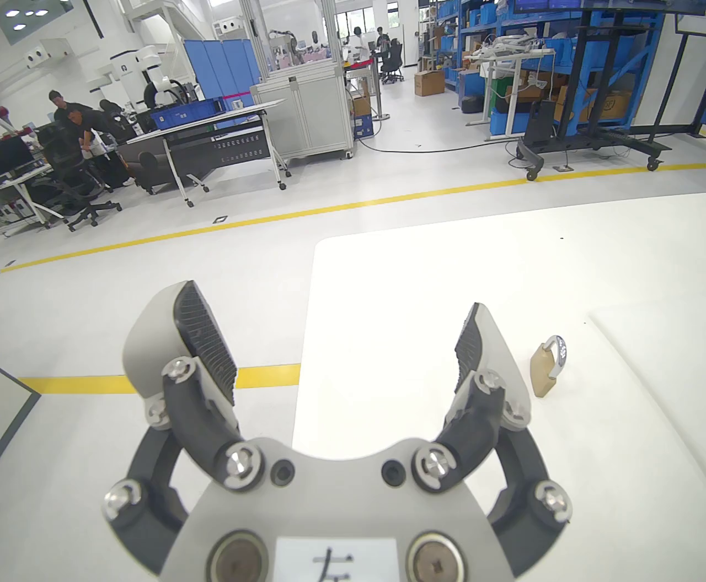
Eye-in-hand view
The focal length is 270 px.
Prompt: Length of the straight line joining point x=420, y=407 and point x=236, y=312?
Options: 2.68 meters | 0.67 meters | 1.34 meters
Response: 1.34 meters

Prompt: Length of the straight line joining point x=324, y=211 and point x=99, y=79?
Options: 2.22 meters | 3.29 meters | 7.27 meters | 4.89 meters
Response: 3.29 meters

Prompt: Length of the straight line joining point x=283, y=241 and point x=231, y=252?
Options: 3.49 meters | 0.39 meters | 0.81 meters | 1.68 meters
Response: 0.39 meters

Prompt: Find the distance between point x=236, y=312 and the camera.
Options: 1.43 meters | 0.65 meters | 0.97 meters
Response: 1.43 meters

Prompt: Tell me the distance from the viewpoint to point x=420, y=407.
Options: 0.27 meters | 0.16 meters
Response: 0.27 meters

